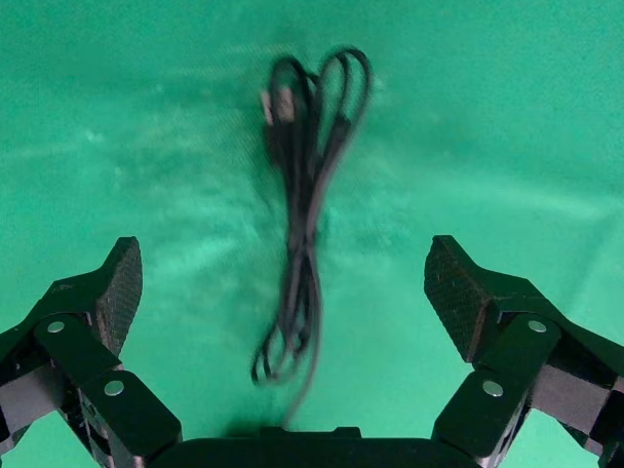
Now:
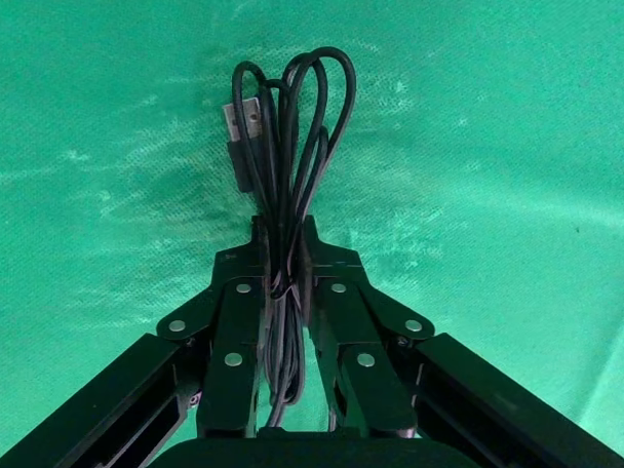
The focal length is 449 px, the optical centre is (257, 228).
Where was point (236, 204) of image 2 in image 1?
[231, 183]
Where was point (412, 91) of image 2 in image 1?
[390, 88]
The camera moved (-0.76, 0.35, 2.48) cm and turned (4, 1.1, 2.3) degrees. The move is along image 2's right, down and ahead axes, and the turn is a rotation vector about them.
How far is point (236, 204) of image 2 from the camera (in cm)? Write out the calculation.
Same point in image 1: (231, 183)
Lens distortion: small
With the camera's turn undone = (231, 183) rotated by (-4, -1.1, -2.3) degrees = (221, 216)
Disparity in x = 221 − 236 = -15 px
Pixels from centre = 221 − 257 = -36 px
Depth = (focal length × move right − pixels from centre × move ahead) ÷ disparity = (449 × (-0.76) − (-36) × 2.48) ÷ (-15) = (-341.24 − (-89.28)) ÷ (-15) = -251.96 ÷ (-15) = 16.8 cm
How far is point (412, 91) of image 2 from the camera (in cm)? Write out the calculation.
Same point in image 1: (390, 88)
Lens distortion: small
With the camera's turn undone = (390, 88) rotated by (-4, -1.1, -2.3) degrees = (373, 117)
Disparity in x = 373 − 412 = -39 px
Pixels from centre = 373 − 257 = 116 px
Depth = (focal length × move right − pixels from centre × move ahead) ÷ disparity = (449 × (-0.76) − 116 × 2.48) ÷ (-39) = (-341.24 − 287.68) ÷ (-39) = -628.92 ÷ (-39) = 16.1 cm
